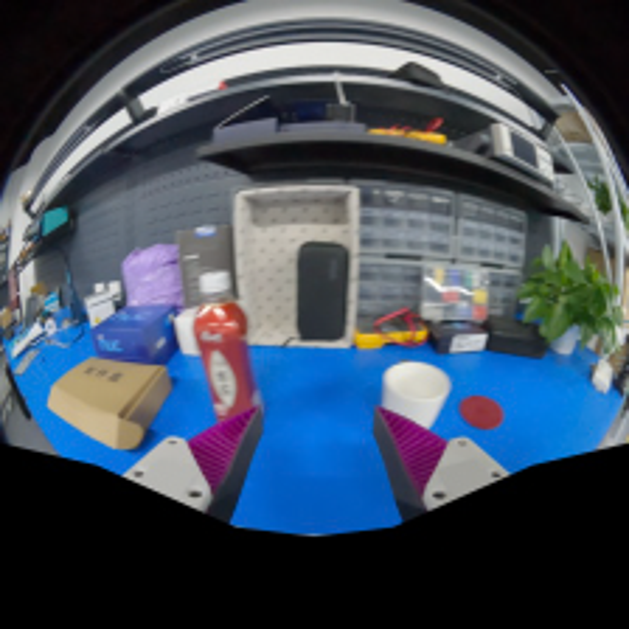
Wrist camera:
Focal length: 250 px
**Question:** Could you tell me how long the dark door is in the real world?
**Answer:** Around 20.9 cm.

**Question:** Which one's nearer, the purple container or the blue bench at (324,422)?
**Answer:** The blue bench.

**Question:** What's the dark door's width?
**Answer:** Around 10.0 cm.

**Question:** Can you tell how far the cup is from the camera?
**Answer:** Around 31.7 cm.

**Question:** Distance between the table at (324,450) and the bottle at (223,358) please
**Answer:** Around 17.4 cm.

